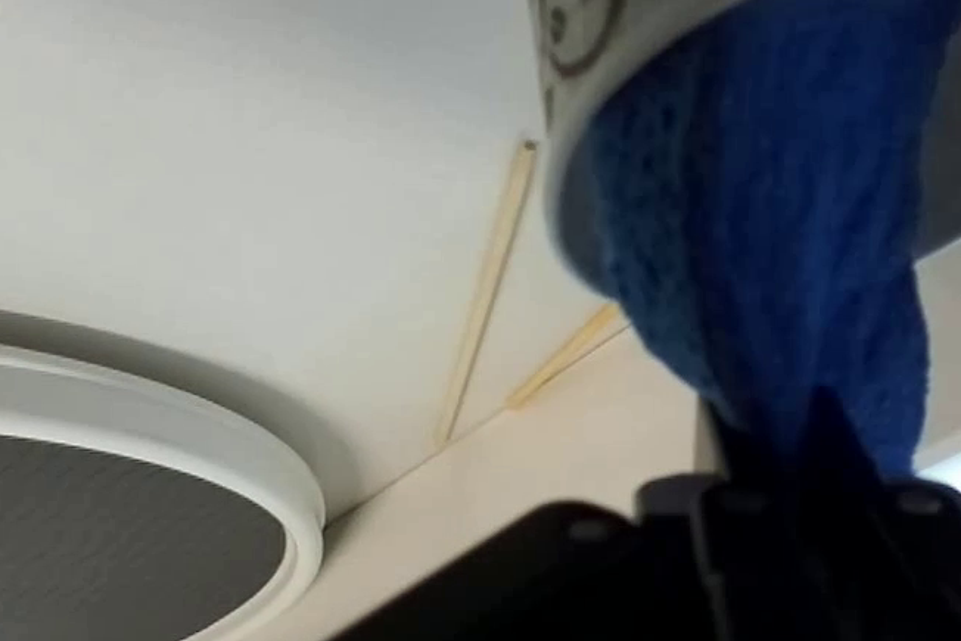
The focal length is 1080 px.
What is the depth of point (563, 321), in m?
0.43
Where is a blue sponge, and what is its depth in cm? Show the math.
Pixel: (753, 145)
Edge pixels: (596, 187), (916, 226)
Apparent size = sqrt((916 - 596)^2 + (226 - 187)^2) = 322 px
Actual size: about 4.6 cm
Distance = focal length * actual size / apparent size = 1080 * 4.6 / 322 = 15.4 cm
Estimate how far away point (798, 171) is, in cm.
14.4
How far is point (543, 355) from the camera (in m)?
0.46
